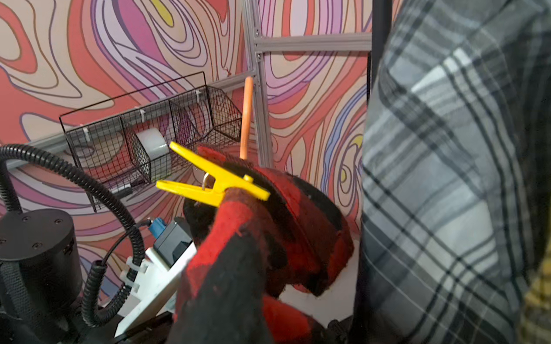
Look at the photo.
Q1. hey which is further back, the surface at x=165, y=66 or the surface at x=38, y=228
Answer in a sentence.
A1. The more distant is the surface at x=165, y=66.

Q2. The surface at x=92, y=304 or the surface at x=337, y=16: which one is nearer the camera? Tell me briefly.
A2. The surface at x=92, y=304.

Q3. Can you tell how far the surface at x=343, y=92 is from the camera? Answer in a sentence.
A3. That's 736 millimetres.

Q4. How far away from the viewer does the surface at x=17, y=23 sit? Answer in a sentence.
A4. It's roughly 446 millimetres from the lens.

Q5. The surface at x=17, y=23 to the surface at x=92, y=304, how far? Tell me briefly.
A5. Estimated: 539 millimetres.

Q6. Distance of the surface at x=14, y=100 from the lens? Answer in a sentence.
A6. The depth is 475 millimetres.

Q7. how far is it the surface at x=337, y=16 to the surface at x=165, y=66
Tell me briefly.
A7. Just about 417 millimetres.

